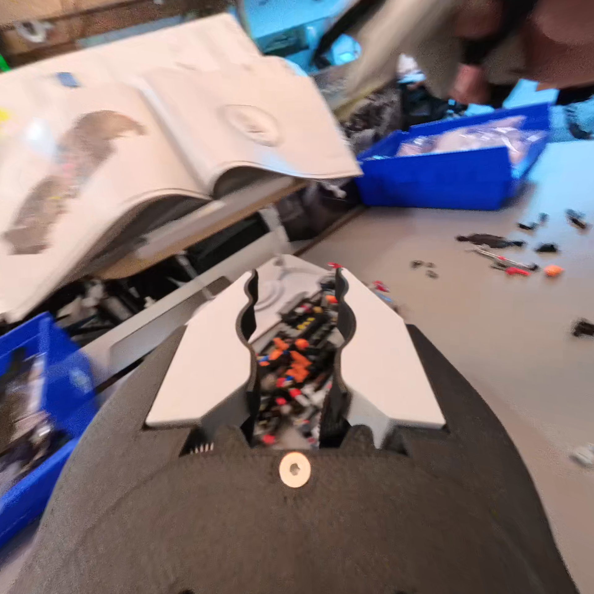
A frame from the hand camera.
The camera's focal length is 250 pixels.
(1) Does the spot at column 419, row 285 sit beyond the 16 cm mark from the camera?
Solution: Yes.
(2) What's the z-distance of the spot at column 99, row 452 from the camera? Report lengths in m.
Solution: 0.056 m.
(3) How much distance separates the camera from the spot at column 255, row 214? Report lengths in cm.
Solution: 139.9 cm.
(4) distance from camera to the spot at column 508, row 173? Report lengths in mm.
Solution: 369 mm.
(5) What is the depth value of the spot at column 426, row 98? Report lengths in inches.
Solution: 82.9 in.
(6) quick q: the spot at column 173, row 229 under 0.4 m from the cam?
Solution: Yes.
